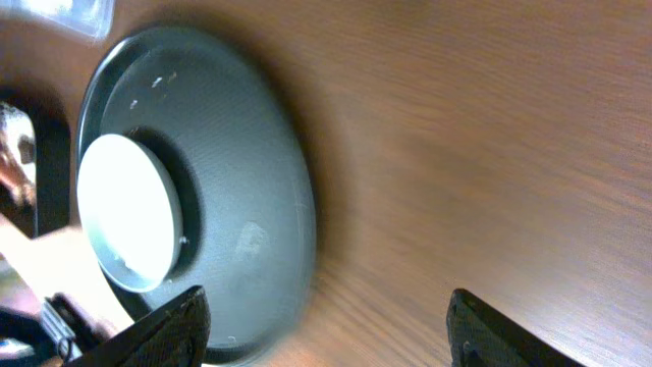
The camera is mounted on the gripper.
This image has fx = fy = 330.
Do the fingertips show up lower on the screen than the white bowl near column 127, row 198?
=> Yes.
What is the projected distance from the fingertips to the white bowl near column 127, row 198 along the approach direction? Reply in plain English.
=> The fingertips would draw even with the white bowl near column 127, row 198 after a forward move of 29.0 centimeters.
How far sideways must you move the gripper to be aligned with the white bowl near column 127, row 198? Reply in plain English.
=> Lining my fingers up with the white bowl near column 127, row 198 takes a sideways move of 24.5 centimeters to the left.
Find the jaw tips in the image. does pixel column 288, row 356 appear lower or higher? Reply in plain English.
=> Pixel column 288, row 356 is lower in the image.
